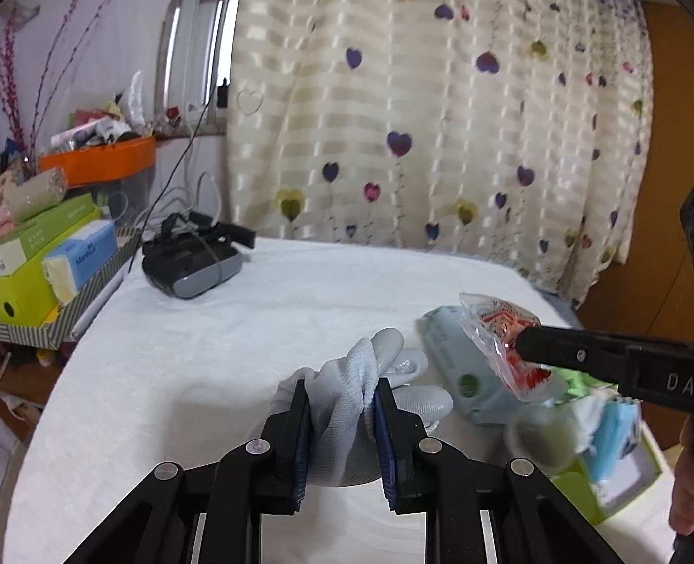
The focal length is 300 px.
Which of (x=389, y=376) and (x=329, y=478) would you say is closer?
(x=329, y=478)

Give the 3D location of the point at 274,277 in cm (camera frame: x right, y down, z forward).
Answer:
(-10.8, -0.8, 44.7)

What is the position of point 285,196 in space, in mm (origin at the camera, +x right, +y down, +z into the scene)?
(-133, -190, 639)

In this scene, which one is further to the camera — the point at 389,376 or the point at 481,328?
the point at 481,328

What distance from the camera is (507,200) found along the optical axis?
72.4cm

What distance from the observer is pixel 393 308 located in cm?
41.8

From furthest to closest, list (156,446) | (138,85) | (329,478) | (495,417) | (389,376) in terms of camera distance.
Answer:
(138,85) → (495,417) → (156,446) → (389,376) → (329,478)

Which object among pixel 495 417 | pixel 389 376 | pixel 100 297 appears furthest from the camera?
pixel 100 297

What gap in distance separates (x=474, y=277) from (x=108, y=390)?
59.6 cm

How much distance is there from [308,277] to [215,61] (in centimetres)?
62.9

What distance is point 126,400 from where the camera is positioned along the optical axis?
8.59 inches

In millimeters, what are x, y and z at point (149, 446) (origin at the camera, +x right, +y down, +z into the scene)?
(-166, 134, 187)

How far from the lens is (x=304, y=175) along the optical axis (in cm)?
62.8

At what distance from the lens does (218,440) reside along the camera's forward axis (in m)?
0.211

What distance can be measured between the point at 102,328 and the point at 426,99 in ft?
2.449

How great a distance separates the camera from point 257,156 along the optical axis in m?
0.550

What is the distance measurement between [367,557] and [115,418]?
24.5cm

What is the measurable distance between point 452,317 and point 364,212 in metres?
0.465

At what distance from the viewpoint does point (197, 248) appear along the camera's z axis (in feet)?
1.227

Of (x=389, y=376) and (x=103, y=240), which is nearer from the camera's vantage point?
(x=389, y=376)

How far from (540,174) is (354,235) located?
24.32 inches

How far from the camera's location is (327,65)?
1.696 feet

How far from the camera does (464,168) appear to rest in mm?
720
